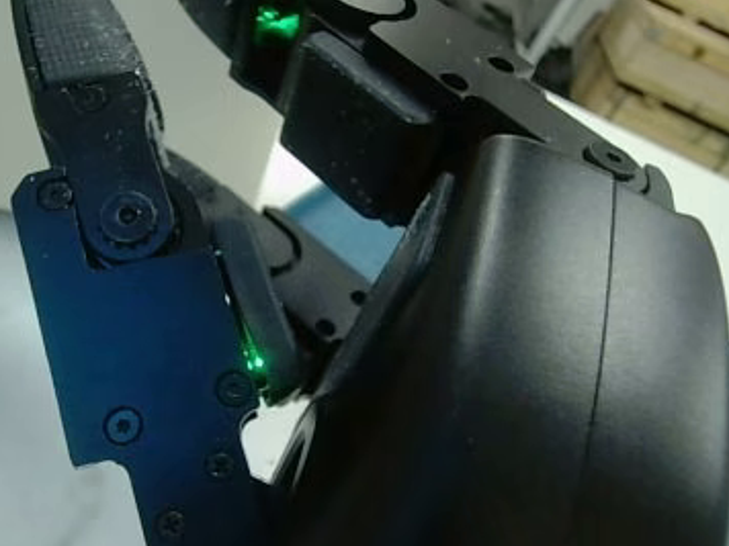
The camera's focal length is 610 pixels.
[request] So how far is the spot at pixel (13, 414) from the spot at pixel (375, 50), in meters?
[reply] 0.163 m
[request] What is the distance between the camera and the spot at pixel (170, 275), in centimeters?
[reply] 7.4 cm
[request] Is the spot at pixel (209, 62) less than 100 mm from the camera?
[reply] no
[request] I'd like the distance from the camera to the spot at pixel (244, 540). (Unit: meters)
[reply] 0.071 m
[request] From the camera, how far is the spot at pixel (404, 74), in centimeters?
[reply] 8.9 cm
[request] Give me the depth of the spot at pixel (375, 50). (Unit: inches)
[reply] 3.6 in
